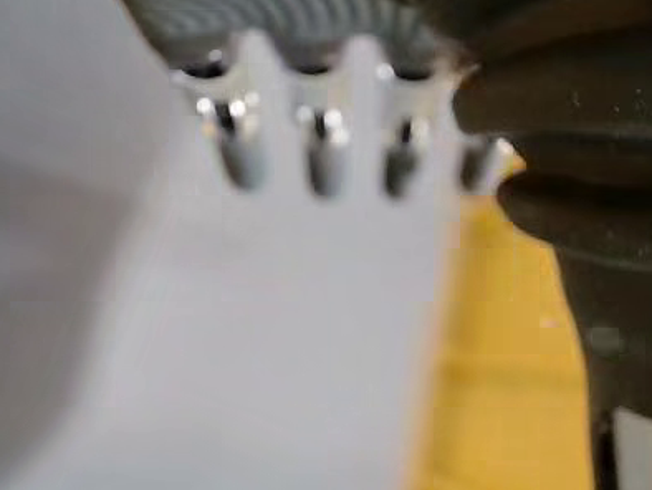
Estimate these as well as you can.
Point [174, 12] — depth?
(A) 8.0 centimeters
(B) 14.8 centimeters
B
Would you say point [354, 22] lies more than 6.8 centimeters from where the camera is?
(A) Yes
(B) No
A
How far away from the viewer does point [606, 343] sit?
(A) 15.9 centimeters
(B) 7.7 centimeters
A
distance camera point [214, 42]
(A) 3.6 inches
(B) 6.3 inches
B
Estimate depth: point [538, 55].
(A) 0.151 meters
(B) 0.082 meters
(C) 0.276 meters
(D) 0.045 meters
B
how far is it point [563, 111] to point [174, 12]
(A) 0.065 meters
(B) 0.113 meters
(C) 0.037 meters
B
